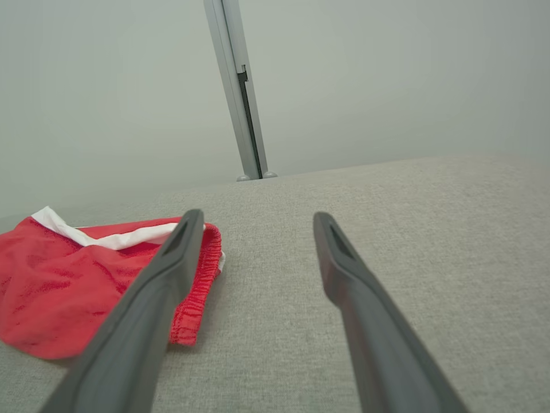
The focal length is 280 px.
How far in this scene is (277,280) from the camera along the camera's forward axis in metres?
0.232

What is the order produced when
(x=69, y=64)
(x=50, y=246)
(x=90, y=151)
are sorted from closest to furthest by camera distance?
(x=50, y=246)
(x=69, y=64)
(x=90, y=151)

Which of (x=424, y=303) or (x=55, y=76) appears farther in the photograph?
(x=55, y=76)

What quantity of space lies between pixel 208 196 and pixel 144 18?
434 mm

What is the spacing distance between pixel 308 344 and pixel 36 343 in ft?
0.667

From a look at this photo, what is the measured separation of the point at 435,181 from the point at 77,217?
49.8 cm

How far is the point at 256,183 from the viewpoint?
1.353 ft

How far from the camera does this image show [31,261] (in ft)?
0.839

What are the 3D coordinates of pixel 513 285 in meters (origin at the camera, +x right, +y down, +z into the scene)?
(0.170, 0.056, 0.201)

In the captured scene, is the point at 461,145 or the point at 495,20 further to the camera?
the point at 461,145

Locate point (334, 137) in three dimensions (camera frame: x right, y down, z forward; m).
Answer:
(0.138, -0.161, 0.660)

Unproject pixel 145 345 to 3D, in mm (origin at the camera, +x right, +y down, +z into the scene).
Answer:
(-29, 31, 60)

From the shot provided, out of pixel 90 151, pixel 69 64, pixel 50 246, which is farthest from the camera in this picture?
pixel 90 151

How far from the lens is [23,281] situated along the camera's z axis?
23.0cm

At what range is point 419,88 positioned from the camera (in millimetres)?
594

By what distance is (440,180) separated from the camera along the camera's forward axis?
33.9 centimetres

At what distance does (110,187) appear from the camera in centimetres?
75.4

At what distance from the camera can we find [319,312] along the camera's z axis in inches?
7.98

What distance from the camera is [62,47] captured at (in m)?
0.574

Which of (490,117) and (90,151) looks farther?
(90,151)

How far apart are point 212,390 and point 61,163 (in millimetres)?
812

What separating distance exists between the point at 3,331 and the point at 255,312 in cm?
20.0

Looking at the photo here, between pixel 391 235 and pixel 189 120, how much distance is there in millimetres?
548
